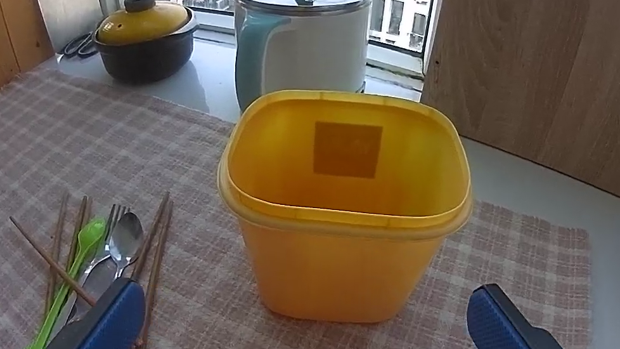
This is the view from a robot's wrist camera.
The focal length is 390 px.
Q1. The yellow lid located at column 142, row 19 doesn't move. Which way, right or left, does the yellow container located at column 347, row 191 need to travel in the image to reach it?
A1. Left

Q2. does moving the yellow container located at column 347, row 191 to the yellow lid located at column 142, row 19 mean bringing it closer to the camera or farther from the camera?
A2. Farther

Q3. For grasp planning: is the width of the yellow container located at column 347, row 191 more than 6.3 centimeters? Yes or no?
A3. Yes

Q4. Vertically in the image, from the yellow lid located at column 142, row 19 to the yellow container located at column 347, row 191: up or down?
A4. Down

